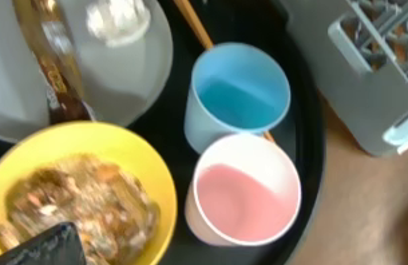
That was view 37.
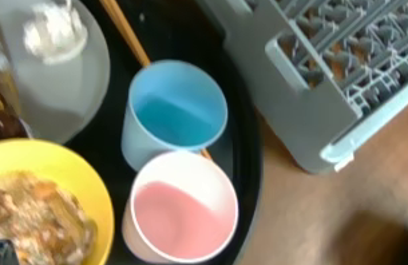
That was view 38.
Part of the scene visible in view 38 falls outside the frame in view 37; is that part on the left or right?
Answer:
Right
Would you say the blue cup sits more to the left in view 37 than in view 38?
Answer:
No
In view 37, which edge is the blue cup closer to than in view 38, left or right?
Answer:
Right
